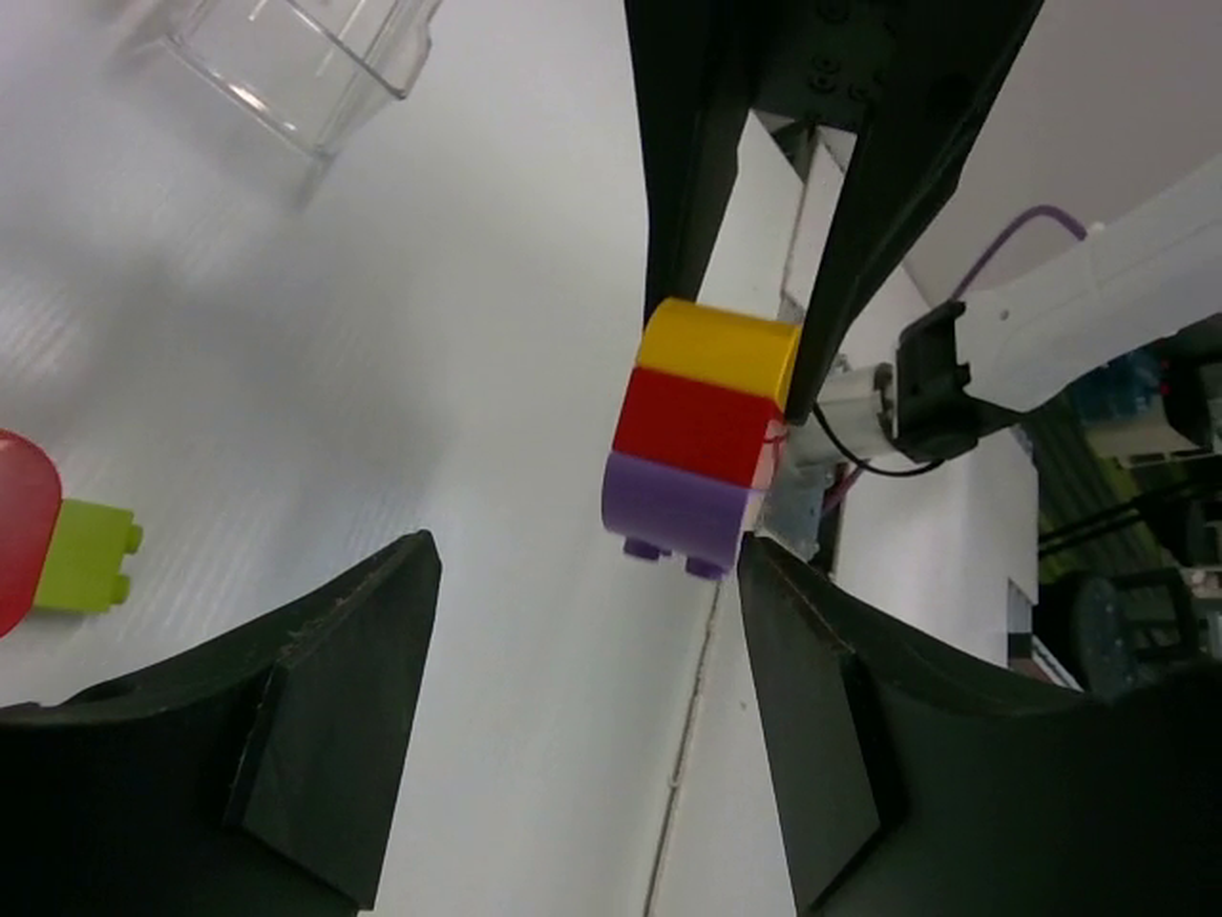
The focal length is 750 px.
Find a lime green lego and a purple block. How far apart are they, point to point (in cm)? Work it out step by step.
Lime green lego: pixel (83, 581), depth ~ 22.0 cm
Purple block: pixel (663, 507), depth ~ 16.5 cm
Offset in the image plane ~ 17.1 cm
Depth offset = 22.0 - 16.5 = 5.5 cm
Straight-line distance = sqrt(offset in the image plane**2 + depth offset**2) = sqrt(17.1**2 + 5.5**2) = 18.0 cm
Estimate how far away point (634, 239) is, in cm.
48.5
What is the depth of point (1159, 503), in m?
3.208
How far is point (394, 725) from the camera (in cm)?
12.3
